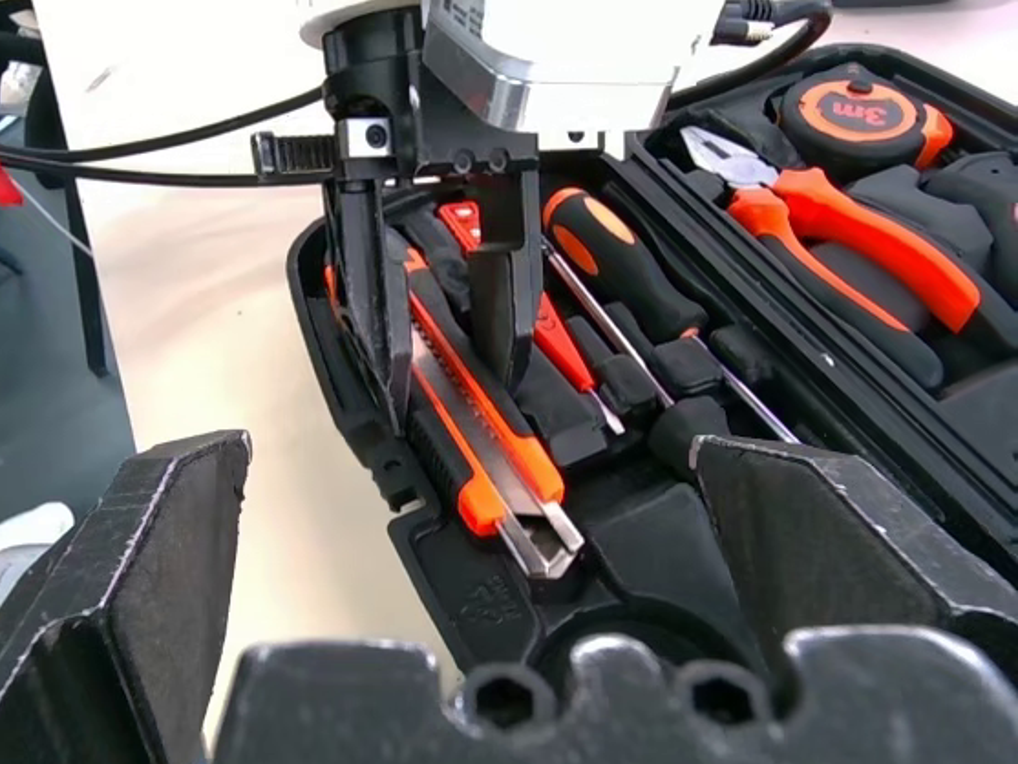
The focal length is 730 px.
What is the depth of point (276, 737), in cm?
4.6
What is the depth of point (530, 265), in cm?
22.0
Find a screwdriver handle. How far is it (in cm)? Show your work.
Pixel: (613, 262)
Edge pixels: (596, 290), (644, 247)
Apparent size = sqrt((644 - 596)**2 + (290 - 247)**2) = 64 px
Real size ~ 2.3 cm
Depth = focal length * real size / apparent size = 730 * 2.3 / 64 = 26.2 cm
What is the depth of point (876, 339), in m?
0.228
